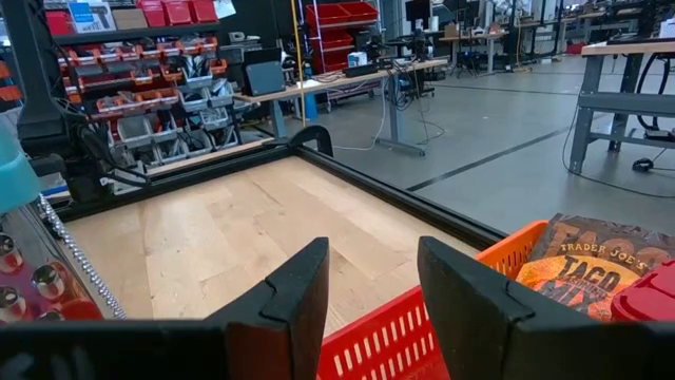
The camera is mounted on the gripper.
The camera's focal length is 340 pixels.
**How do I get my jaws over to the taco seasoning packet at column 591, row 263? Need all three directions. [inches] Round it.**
7 inches to the right, then 3 inches down, then 4 inches forward

